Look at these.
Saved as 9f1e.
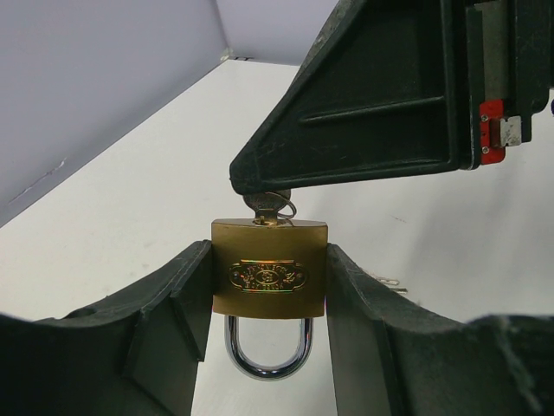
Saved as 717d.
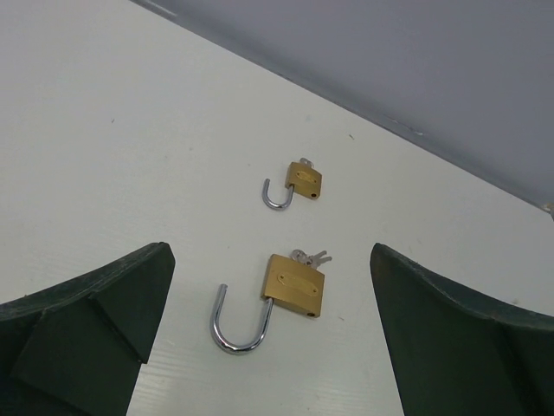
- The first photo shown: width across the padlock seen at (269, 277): 44 millimetres
